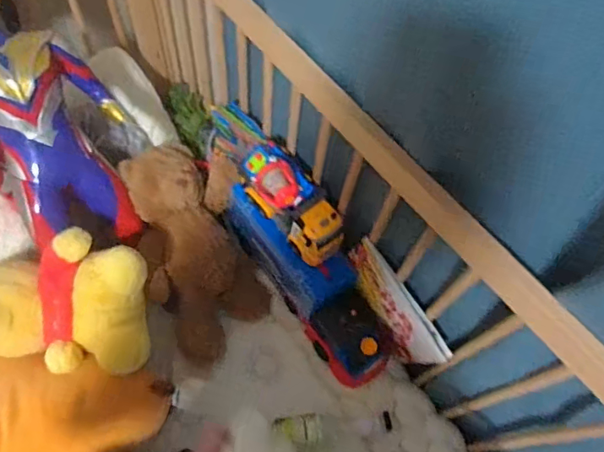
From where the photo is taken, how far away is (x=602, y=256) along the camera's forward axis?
0.562 m

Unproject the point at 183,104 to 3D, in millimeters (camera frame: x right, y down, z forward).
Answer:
(-258, -266, 1071)

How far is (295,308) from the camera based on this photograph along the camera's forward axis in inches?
35.82

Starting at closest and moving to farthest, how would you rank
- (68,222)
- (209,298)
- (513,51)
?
(513,51), (68,222), (209,298)

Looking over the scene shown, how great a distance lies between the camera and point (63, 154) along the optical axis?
77.5cm

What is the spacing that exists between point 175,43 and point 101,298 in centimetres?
57.7

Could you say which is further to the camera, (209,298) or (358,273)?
(209,298)

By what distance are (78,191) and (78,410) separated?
33.8cm

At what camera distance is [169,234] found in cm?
85.2

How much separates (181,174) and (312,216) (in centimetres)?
26.4

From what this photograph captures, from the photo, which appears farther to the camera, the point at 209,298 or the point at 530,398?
the point at 209,298

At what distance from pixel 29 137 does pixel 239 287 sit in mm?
436

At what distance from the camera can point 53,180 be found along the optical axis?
776 millimetres

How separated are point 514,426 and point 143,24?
3.316 ft

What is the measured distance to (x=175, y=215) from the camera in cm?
85.0

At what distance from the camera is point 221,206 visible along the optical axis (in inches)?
37.55

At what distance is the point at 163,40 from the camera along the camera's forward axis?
40.92 inches

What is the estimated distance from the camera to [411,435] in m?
0.848

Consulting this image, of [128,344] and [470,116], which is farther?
[128,344]

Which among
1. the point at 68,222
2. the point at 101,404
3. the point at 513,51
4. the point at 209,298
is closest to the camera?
the point at 513,51

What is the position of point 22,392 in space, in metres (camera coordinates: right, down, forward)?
(-0.394, 0.235, 0.685)

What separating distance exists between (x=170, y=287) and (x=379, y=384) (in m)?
0.411

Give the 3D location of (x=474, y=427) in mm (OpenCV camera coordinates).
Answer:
(287, 337, 834)
